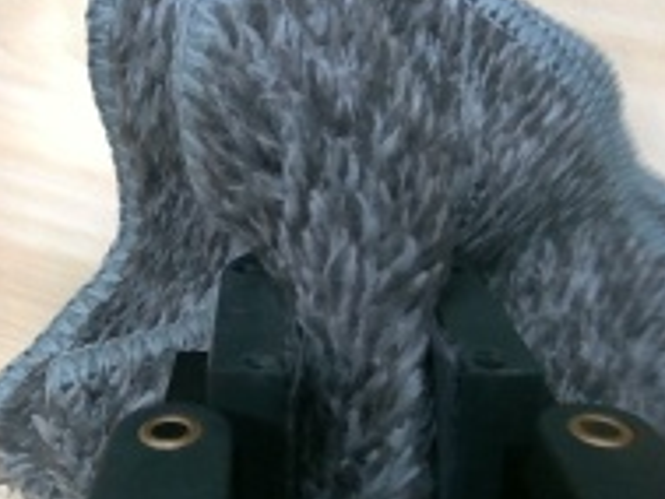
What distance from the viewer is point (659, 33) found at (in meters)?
0.18

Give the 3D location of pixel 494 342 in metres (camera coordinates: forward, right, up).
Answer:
(0.079, 0.016, -0.010)

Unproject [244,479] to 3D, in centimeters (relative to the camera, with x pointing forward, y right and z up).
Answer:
(7.5, -0.9, -2.3)

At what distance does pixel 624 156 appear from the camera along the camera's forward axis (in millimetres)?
125

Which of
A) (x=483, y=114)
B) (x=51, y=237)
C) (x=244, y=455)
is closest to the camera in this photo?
(x=244, y=455)

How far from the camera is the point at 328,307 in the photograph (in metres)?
0.08

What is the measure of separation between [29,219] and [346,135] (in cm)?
11.1

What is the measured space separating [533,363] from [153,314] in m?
0.06

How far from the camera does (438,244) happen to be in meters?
0.09

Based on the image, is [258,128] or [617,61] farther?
[617,61]

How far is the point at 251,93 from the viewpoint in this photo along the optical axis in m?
0.08

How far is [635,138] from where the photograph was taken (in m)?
0.17

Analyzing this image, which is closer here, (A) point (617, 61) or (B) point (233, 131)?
(B) point (233, 131)

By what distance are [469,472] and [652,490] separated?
0.059ft

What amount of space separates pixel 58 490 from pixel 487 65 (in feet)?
0.27

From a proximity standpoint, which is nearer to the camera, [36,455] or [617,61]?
[36,455]

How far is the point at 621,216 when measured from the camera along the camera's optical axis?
0.386 feet

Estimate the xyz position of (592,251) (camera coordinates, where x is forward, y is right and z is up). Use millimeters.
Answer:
(113, 37, 0)

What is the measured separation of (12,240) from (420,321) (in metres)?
0.12

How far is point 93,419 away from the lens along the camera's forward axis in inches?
3.72

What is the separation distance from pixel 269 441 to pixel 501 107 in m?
0.05

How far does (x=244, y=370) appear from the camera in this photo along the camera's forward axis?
0.07 m

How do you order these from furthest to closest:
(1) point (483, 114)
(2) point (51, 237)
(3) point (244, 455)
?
(2) point (51, 237)
(1) point (483, 114)
(3) point (244, 455)
